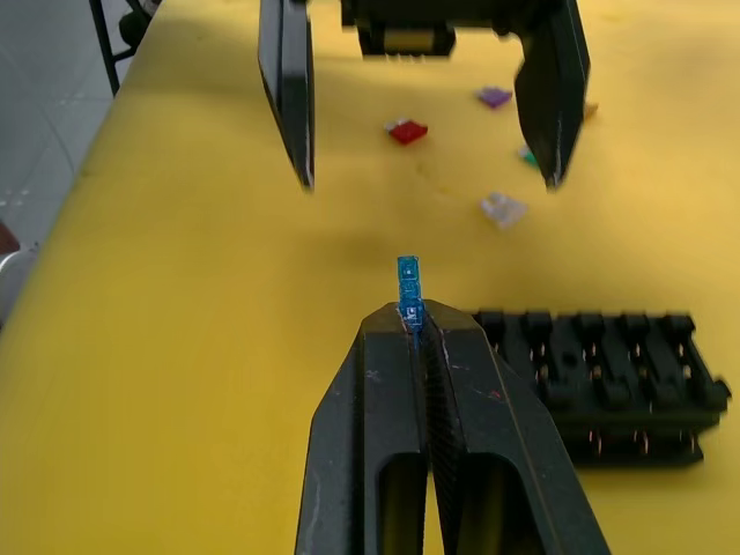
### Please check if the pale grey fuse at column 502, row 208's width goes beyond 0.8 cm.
yes

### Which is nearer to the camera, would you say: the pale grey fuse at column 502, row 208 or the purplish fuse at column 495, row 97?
the pale grey fuse

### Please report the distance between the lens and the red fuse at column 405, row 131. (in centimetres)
23.5 cm

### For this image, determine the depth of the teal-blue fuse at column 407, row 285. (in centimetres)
10.2 cm

